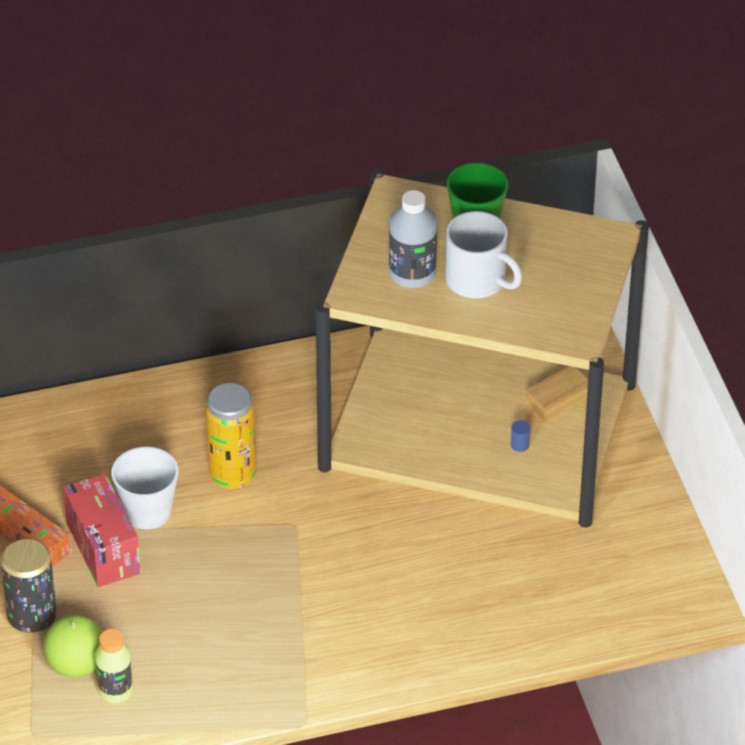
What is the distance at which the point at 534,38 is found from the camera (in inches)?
266.34

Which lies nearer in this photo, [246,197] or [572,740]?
[572,740]

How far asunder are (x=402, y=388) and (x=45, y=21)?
2.14 meters

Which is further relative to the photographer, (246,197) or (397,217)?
(246,197)

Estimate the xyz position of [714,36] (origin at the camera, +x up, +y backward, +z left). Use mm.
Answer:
(656, -6771, -668)

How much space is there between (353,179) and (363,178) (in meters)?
0.02

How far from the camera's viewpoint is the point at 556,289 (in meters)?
4.61

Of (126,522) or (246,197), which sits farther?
(246,197)

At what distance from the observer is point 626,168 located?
256.23 inches

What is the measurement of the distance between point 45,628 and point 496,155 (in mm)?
2173

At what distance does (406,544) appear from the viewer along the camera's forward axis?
472.0 cm

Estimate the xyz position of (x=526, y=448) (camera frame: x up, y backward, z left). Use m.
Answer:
(-0.105, -4.814, -0.213)

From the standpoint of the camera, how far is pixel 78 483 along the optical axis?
184.60 inches

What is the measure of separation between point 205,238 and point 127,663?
652mm

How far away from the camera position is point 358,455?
15.782ft

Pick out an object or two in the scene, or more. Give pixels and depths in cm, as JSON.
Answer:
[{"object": "box", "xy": [102, 530], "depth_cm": 463.1}, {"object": "jar", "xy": [230, 436], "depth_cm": 470.4}]

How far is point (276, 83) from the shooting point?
6.67 metres

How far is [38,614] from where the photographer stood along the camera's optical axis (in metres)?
4.58
